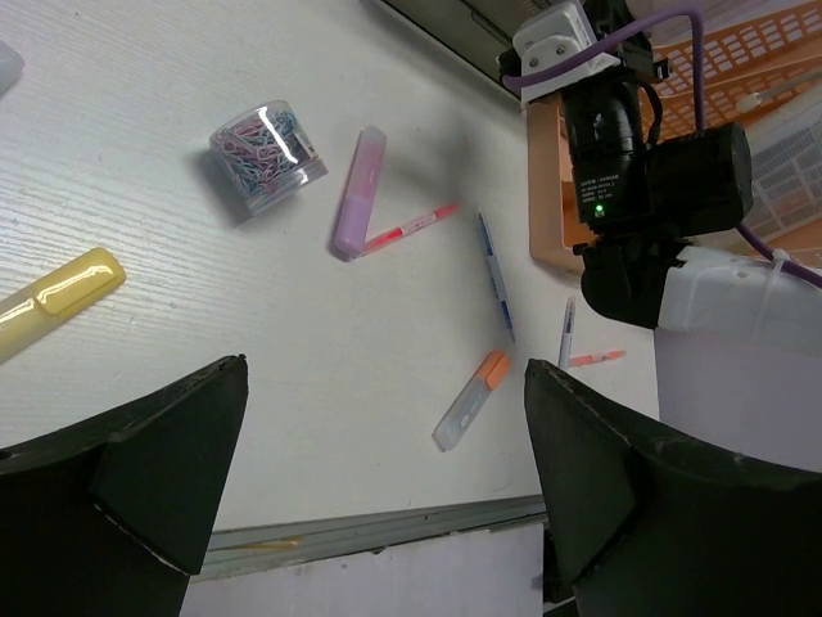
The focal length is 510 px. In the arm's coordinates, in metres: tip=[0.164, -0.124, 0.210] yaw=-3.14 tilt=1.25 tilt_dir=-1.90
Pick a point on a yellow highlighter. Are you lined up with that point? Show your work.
Yellow highlighter: at (41, 307)
Where the gripper would land, going straight down: (151, 397)
Error right in the image: about -0.061 m
Error up in the image: about 0.040 m
Image right, in the arm's axes = (cos(yaw), sin(yaw)) = (cos(-3.14), sin(-3.14)) = (-1.000, -0.002)
Image up, in the arm's axes = (-sin(yaw), cos(yaw)) = (0.002, -1.000)
Move = error right * image right + error up * image up = -0.061 * (-1.000, -0.002) + 0.040 * (0.002, -1.000) = (0.061, -0.040) m
Target = tip + move = (0.164, -0.124) + (0.061, -0.040) = (0.225, -0.164) m
Length of the move = sqrt(0.061^2 + (-0.040)^2) = 0.073 m
Lined up (within 0.02 m)? 0.073 >= 0.02, so no
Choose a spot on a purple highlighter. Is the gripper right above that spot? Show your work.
Purple highlighter: at (357, 202)
Where the gripper would land, going straight down: (151, 397)
Error right in the image: about 0.129 m
Error up in the image: about 0.156 m
Image right, in the arm's axes = (cos(yaw), sin(yaw)) = (cos(-3.14), sin(-3.14)) = (-1.000, -0.002)
Image up, in the arm's axes = (-sin(yaw), cos(yaw)) = (0.002, -1.000)
Move = error right * image right + error up * image up = 0.129 * (-1.000, -0.002) + 0.156 * (0.002, -1.000) = (-0.129, -0.156) m
Target = tip + move = (0.164, -0.124) + (-0.129, -0.156) = (0.035, -0.280) m
Length of the move = sqrt((-0.129)^2 + (-0.156)^2) = 0.202 m
Lined up (within 0.02 m)? 0.202 >= 0.02, so no
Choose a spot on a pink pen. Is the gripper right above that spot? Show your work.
Pink pen: at (409, 228)
Where the gripper would land, going straight down: (151, 397)
Error right in the image: about 0.195 m
Error up in the image: about 0.156 m
Image right, in the arm's axes = (cos(yaw), sin(yaw)) = (cos(-3.14), sin(-3.14)) = (-1.000, -0.002)
Image up, in the arm's axes = (-sin(yaw), cos(yaw)) = (0.002, -1.000)
Move = error right * image right + error up * image up = 0.195 * (-1.000, -0.002) + 0.156 * (0.002, -1.000) = (-0.195, -0.156) m
Target = tip + move = (0.164, -0.124) + (-0.195, -0.156) = (-0.031, -0.280) m
Length of the move = sqrt((-0.195)^2 + (-0.156)^2) = 0.250 m
Lined up (within 0.02 m)? 0.250 >= 0.02, so no
